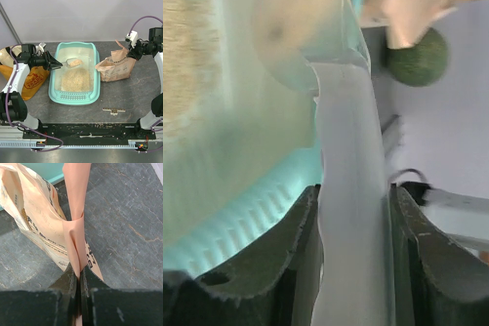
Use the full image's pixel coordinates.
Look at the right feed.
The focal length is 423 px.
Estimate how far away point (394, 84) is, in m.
0.914
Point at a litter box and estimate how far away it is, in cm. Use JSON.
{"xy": [235, 216], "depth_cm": 32.3}
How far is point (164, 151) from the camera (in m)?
0.362
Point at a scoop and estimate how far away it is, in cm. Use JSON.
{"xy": [347, 158], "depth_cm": 13.5}
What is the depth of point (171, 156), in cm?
36.9
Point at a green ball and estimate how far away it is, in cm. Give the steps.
Position in the image: (419, 57)
Opposite edges: (391, 74), (449, 47)
Size in the image = √((449 - 391)² + (74 - 47)²) = 64 px
Physical size ≈ 11.8 cm
Depth = focal length × physical size / size in the image = 423 × 11.8 / 64 = 78.0 cm
